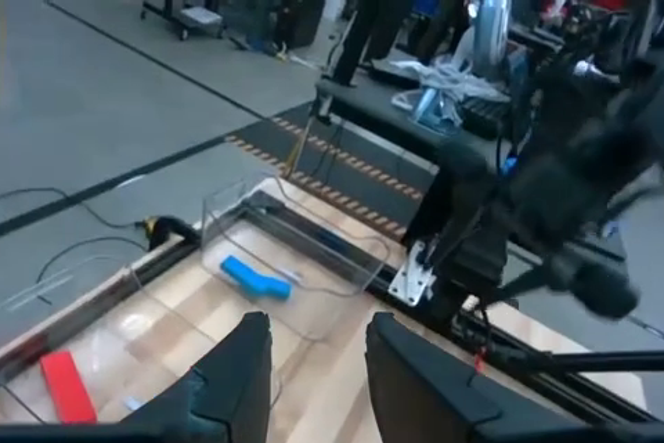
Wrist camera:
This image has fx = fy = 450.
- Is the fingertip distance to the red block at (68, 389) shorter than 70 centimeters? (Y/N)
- Y
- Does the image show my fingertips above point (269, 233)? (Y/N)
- N
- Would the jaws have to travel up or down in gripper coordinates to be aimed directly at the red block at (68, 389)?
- down
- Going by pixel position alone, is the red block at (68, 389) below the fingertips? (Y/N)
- Y
